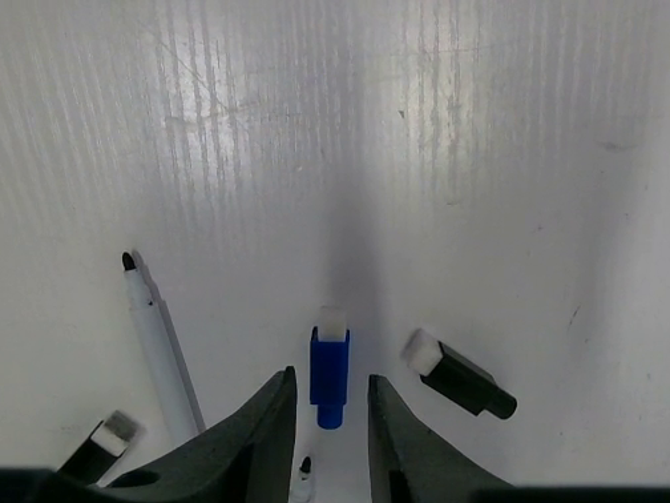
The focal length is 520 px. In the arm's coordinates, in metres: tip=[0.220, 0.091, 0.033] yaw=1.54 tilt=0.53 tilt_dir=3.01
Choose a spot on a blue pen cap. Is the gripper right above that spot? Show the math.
Blue pen cap: pixel (330, 355)
Going straight down, the gripper lands at: (331, 361)
Error right in the image ~ -0.001 m
Error up in the image ~ 0.002 m
Image right, in the arm's axes = (cos(yaw), sin(yaw)) = (cos(1.54), sin(1.54)) = (0.031, 1.000)
Image up, in the arm's axes = (-sin(yaw), cos(yaw)) = (-1.000, 0.031)
Move = error right * image right + error up * image up = -0.001 * (0.031, 1.000) + 0.002 * (-1.000, 0.031) = (-0.002, -0.001) m
Target = tip + move = (0.220, 0.091) + (-0.002, -0.001) = (0.218, 0.090) m
Distance to move = sqrt((-0.002)**2 + (-0.001)**2) = 0.002 m
Lined up (within 0.02 m)? 0.002 < 0.02, so yes
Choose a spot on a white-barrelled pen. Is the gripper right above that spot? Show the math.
White-barrelled pen: pixel (152, 333)
Going straight down, the gripper lands at: (331, 361)
Error right in the image ~ -0.058 m
Error up in the image ~ 0.006 m
Image right, in the arm's axes = (cos(yaw), sin(yaw)) = (cos(1.54), sin(1.54)) = (0.031, 1.000)
Image up, in the arm's axes = (-sin(yaw), cos(yaw)) = (-1.000, 0.031)
Move = error right * image right + error up * image up = -0.058 * (0.031, 1.000) + 0.006 * (-1.000, 0.031) = (-0.008, -0.058) m
Target = tip + move = (0.220, 0.091) + (-0.008, -0.058) = (0.212, 0.033) m
Distance to move = sqrt((-0.008)**2 + (-0.058)**2) = 0.059 m
Lined up (within 0.02 m)? 0.059 >= 0.02, so no
